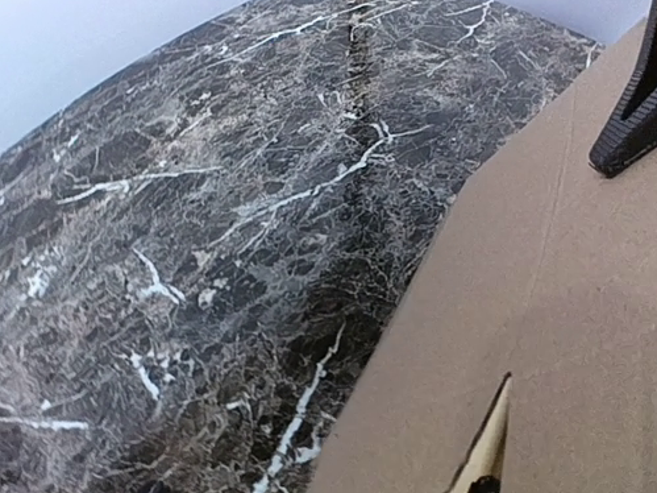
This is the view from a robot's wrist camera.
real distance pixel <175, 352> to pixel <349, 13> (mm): 504
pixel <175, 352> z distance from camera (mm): 284
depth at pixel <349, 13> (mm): 571
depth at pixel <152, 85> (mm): 491
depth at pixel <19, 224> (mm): 369
